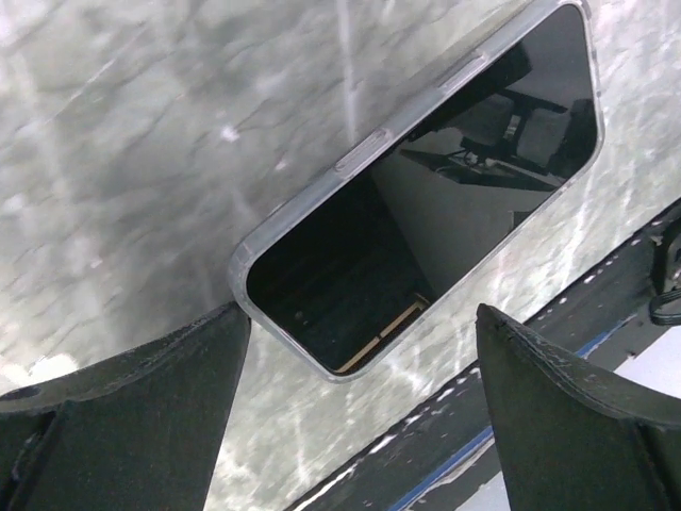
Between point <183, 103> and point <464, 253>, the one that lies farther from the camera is point <464, 253>.
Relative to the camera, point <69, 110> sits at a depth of 11.0 cm.
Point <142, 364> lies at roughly 9.4 cm from the camera.
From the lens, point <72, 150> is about 11.4 cm away.
